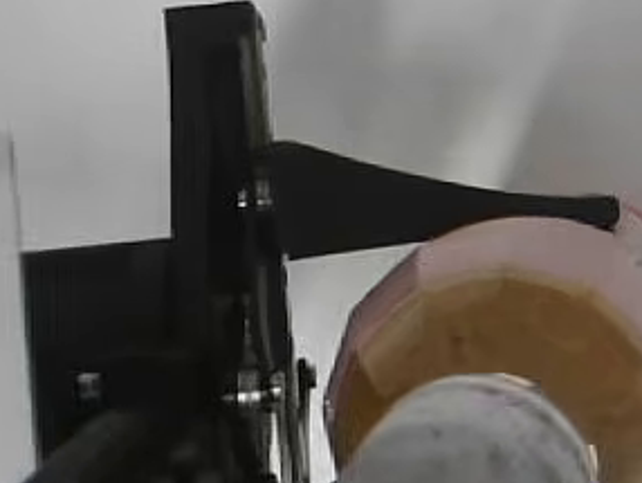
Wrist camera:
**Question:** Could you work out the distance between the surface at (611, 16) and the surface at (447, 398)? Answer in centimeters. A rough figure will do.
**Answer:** Around 22 centimeters

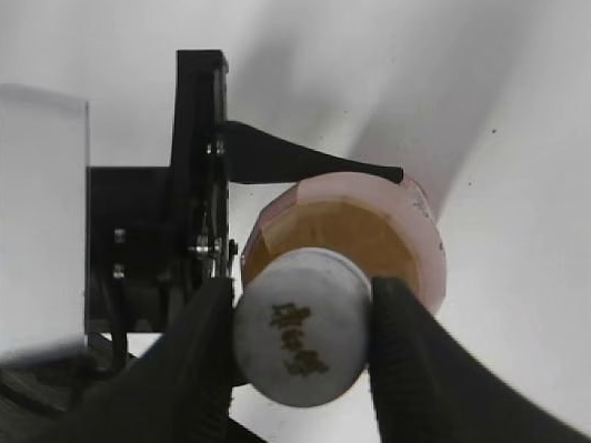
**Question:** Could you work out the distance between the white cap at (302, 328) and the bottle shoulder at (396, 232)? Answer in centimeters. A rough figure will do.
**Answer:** Around 5 centimeters

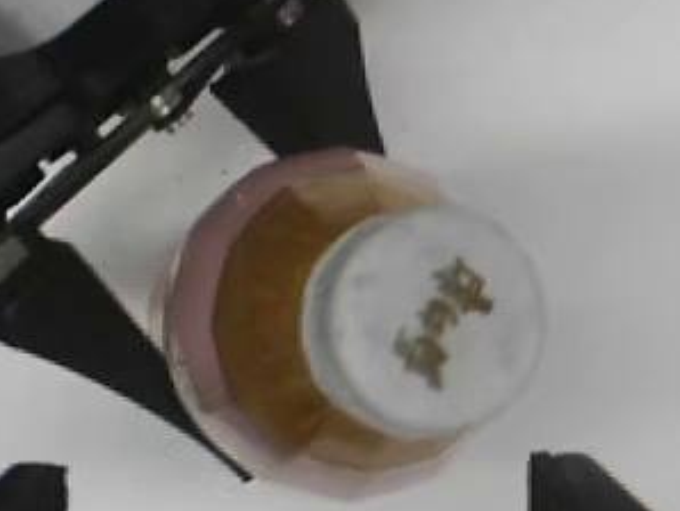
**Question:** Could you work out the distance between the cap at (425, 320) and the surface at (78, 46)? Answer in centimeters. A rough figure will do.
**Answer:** Around 9 centimeters

